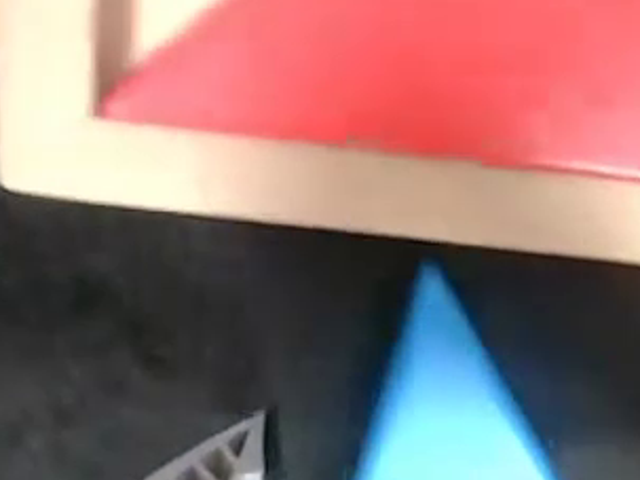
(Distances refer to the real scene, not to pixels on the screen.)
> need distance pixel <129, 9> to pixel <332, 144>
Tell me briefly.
Straight line: 2.6 centimeters.
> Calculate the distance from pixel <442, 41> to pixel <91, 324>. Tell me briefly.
Roughly 5.7 centimeters.
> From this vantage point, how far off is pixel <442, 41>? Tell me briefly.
Close to 10.4 centimeters.
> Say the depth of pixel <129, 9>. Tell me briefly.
10.6 centimeters or so.
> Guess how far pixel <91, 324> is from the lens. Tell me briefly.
12.5 centimeters from the camera.
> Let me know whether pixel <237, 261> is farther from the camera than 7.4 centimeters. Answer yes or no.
yes
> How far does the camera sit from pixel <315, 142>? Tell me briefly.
About 10.9 centimeters from the camera.
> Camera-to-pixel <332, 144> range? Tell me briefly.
Maybe 10.9 centimeters.
